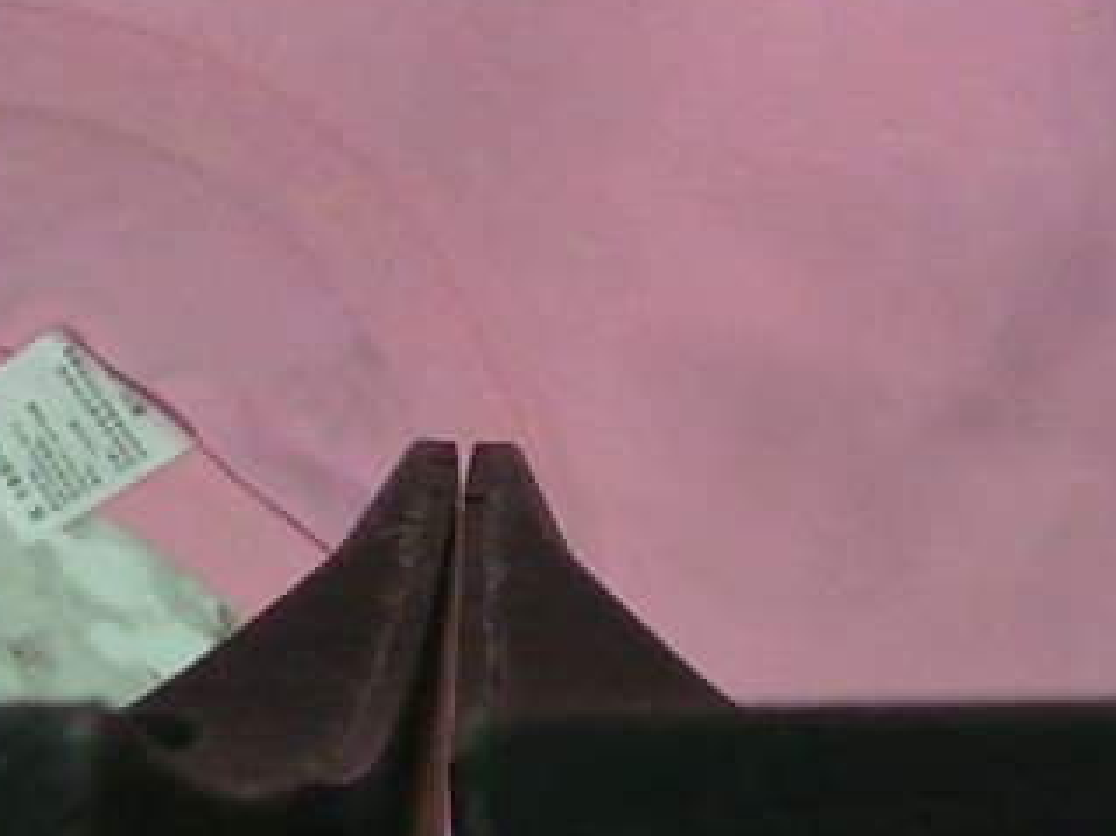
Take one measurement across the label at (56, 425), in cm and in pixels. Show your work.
Physical span ~ 3.0 cm
Endpoints: (12, 361), (107, 499)
Span in the image = sqrt((107 - 12)**2 + (499 - 361)**2) = 168 px
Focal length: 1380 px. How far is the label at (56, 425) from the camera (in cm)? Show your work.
Distance from the camera = focal length * physical span / span in the image = 1380 * 3.0 / 168 = 24.6 cm
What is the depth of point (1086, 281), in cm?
19.5
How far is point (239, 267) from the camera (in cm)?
22.9
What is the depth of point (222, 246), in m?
0.228
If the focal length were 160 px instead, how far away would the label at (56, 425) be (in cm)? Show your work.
Distance from the camera = focal length * physical span / span in the image = 160 * 3.0 / 168 = 2.9 cm
